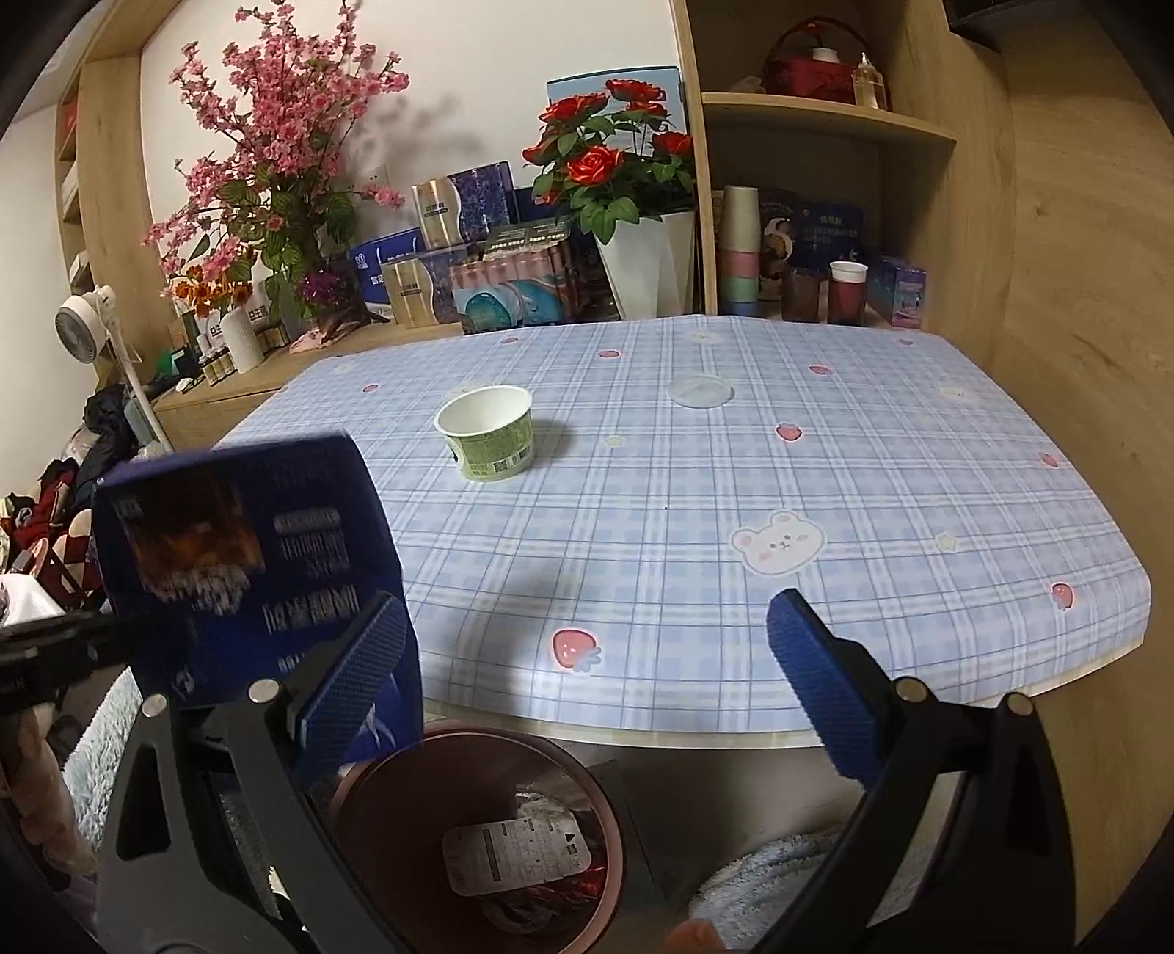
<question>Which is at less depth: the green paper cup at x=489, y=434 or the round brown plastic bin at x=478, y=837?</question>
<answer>The green paper cup</answer>
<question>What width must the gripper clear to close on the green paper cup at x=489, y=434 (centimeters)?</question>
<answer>About 7.4 cm</answer>
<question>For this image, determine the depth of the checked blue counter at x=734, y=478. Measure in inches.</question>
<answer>About 13.6 in</answer>
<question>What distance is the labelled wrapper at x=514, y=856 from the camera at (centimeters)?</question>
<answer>About 37.3 cm</answer>
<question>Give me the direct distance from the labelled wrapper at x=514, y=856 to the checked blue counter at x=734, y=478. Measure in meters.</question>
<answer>About 0.480 m</answer>
